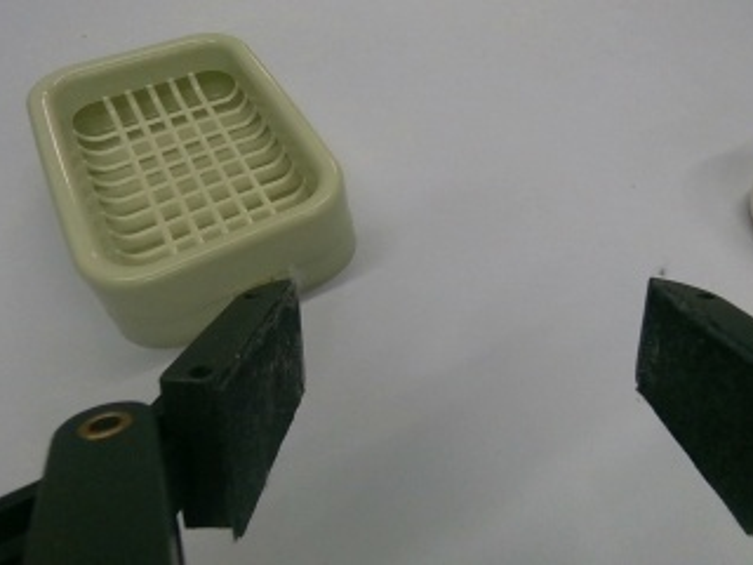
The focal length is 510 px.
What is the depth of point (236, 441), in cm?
7.1
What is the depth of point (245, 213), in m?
0.18
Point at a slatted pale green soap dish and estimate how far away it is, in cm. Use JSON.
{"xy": [194, 170], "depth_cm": 18.8}
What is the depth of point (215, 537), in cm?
13.2
